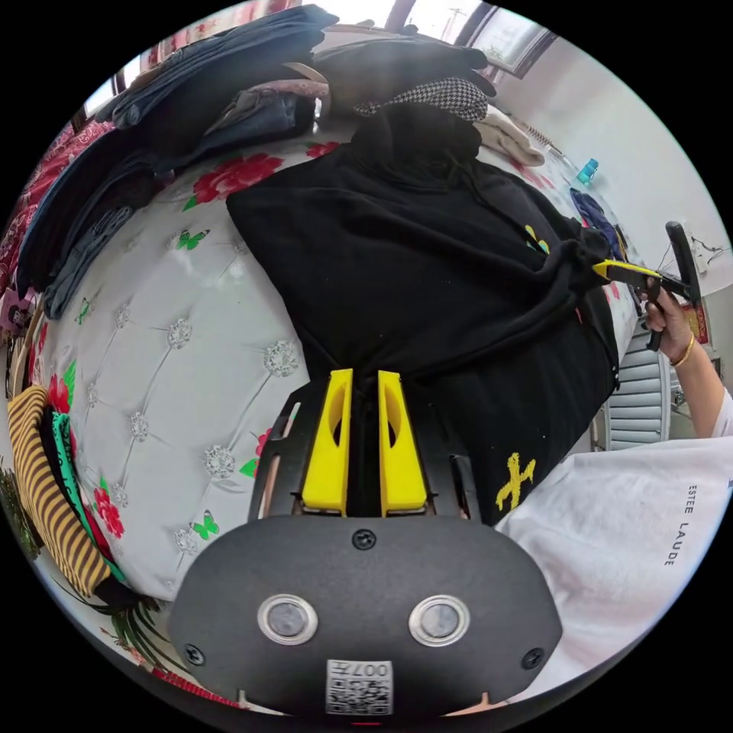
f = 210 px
point (227, 354) depth (from camera): 0.20 m
Distance (point (310, 251), point (220, 221)): 0.17 m
point (290, 240) distance from point (263, 410): 0.20 m
point (290, 240) depth estimate: 0.22 m
estimated 3D distance, point (302, 229) to point (254, 247): 0.06 m
distance camera to point (254, 247): 0.22 m
point (310, 251) depth: 0.22 m
